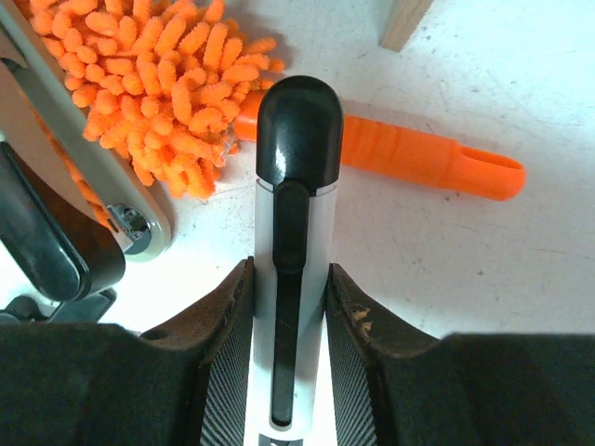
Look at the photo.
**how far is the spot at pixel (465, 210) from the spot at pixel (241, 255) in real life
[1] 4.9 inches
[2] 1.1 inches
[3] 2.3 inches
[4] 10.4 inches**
1

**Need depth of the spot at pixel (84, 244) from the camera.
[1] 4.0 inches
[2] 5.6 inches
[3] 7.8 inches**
2

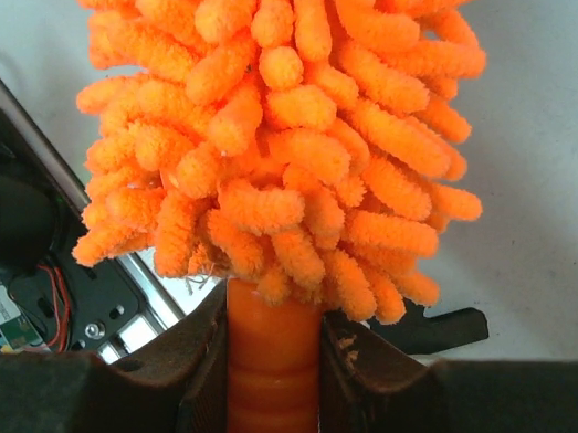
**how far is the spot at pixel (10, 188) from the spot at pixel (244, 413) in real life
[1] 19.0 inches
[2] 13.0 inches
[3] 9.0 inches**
3

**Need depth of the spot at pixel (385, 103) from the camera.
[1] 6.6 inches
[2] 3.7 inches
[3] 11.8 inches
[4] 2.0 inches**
2

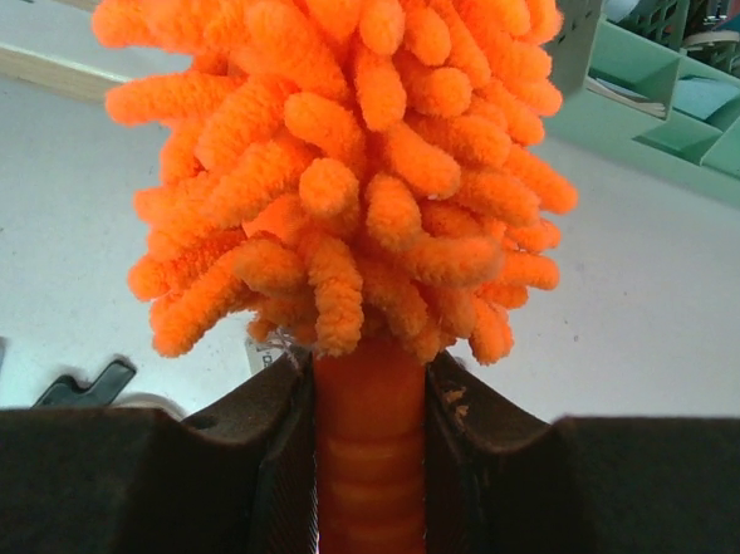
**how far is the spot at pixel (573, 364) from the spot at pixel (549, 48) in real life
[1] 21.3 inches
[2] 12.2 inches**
2

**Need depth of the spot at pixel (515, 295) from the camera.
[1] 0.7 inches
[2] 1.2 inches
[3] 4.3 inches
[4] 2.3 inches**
3

